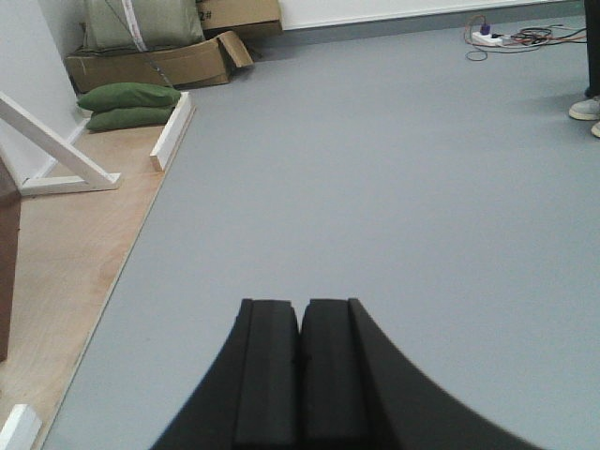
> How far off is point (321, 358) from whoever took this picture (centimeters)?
about 11.7 centimeters
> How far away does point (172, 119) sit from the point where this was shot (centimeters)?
about 219.4 centimeters
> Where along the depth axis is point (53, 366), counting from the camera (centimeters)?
about 122.2 centimeters
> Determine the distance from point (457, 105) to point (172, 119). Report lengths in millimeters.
about 1335 millimeters
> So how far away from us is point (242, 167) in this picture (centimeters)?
about 195.7 centimeters
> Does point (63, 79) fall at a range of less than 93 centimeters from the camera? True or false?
false
